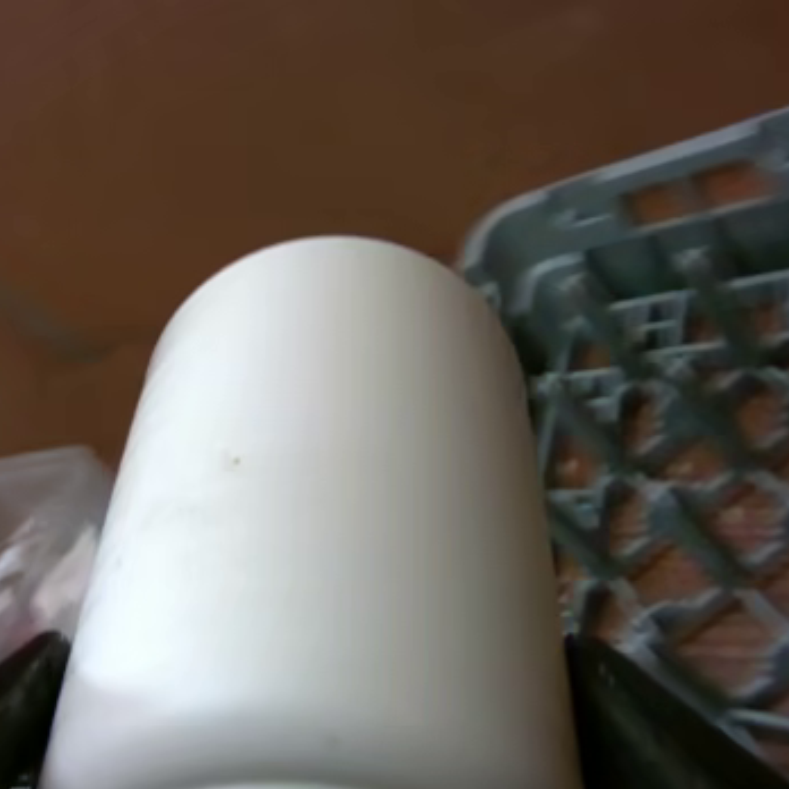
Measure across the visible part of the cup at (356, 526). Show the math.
Real span ≈ 5.6 cm
Endpoints: (105, 526), (545, 526)
Apparent span = 545 − 105 = 440 px
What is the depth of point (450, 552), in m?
0.080
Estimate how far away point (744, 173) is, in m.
0.311
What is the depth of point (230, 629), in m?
0.072
